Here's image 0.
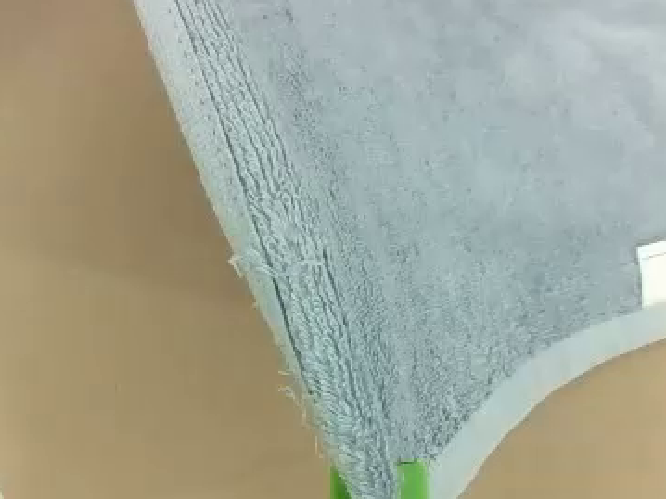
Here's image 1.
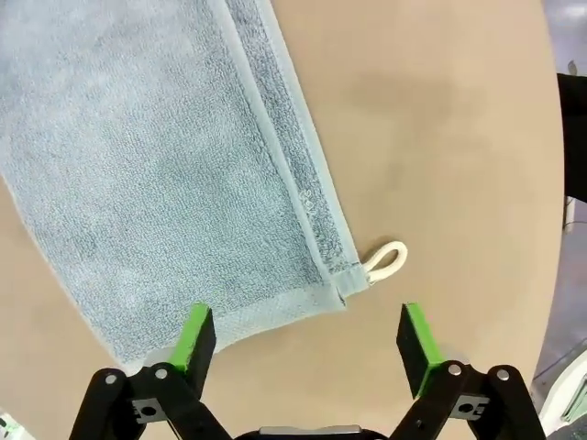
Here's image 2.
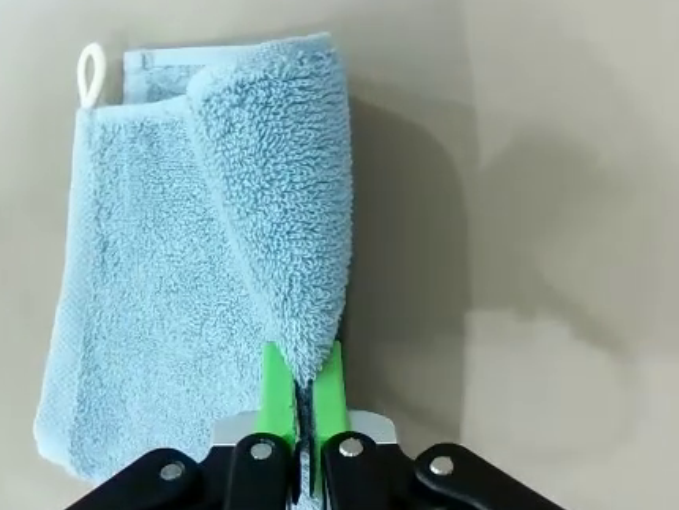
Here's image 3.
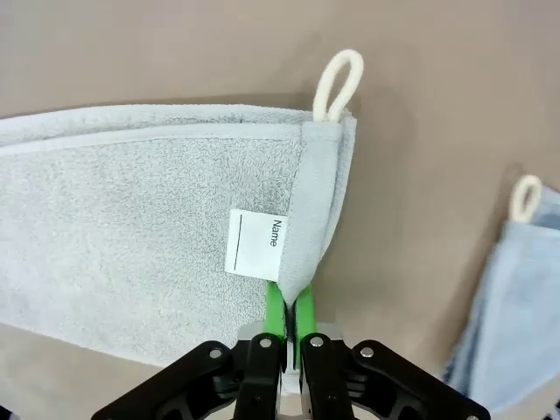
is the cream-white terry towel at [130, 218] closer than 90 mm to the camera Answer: no
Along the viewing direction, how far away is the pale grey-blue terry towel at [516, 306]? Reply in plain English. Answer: The camera is 179 mm from the pale grey-blue terry towel at [516, 306].
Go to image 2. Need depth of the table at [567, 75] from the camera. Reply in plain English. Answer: Depth: 155 mm.
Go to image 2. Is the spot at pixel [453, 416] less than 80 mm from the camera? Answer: no
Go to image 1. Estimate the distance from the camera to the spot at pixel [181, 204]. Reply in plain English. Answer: The spot at pixel [181, 204] sits about 171 mm away.
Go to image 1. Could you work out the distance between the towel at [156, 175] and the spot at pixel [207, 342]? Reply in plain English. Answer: Best guess: 91 mm.
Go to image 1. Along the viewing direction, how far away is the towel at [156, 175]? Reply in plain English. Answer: Looks like 164 mm.
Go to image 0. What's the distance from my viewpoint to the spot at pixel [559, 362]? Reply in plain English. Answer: About 291 mm.
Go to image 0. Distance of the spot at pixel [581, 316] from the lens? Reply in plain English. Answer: 290 mm from the camera.
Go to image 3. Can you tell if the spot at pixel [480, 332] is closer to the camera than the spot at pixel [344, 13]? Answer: no
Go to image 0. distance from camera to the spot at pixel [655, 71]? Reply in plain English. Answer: The depth is 287 mm.
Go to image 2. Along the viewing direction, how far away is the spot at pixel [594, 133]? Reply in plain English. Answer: 155 mm from the camera.
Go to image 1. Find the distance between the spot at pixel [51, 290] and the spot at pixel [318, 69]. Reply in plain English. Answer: Around 215 mm, point to point.
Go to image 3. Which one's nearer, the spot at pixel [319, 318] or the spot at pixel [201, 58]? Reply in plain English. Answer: The spot at pixel [201, 58] sits closer.
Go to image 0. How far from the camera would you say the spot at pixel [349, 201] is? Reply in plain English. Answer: That's 255 mm.
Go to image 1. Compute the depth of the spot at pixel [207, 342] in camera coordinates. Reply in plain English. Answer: About 124 mm from the camera.
